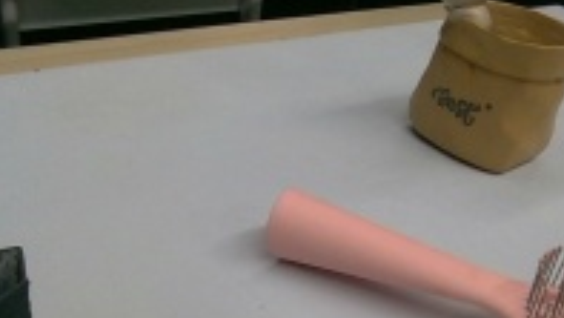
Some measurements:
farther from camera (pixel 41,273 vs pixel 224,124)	pixel 224,124
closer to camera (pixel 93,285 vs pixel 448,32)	pixel 93,285
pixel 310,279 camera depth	264 mm
